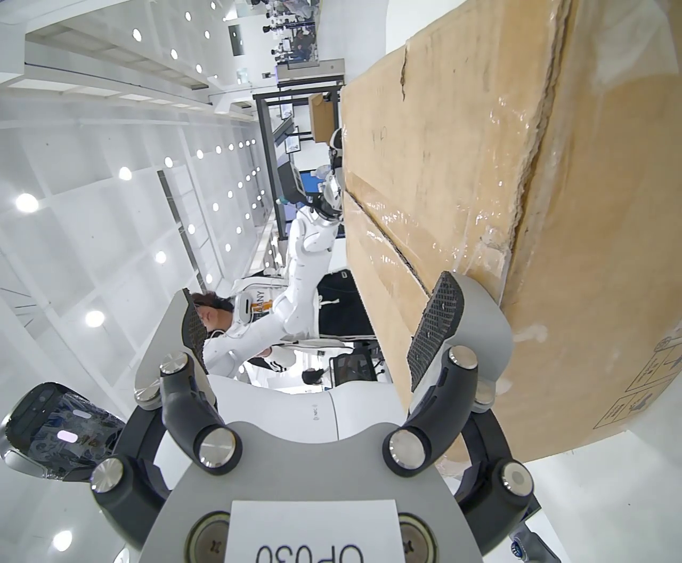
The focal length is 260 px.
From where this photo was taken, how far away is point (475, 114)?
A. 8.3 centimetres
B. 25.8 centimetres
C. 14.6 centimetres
A

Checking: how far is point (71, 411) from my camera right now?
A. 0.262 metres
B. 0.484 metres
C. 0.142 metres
B

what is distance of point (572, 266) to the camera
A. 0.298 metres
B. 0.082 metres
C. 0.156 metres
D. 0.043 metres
B

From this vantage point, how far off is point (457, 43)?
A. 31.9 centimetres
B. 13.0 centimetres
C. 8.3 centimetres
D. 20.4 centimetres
C

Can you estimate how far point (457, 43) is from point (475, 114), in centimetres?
2.8 centimetres.

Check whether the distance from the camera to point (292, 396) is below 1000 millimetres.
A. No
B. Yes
B

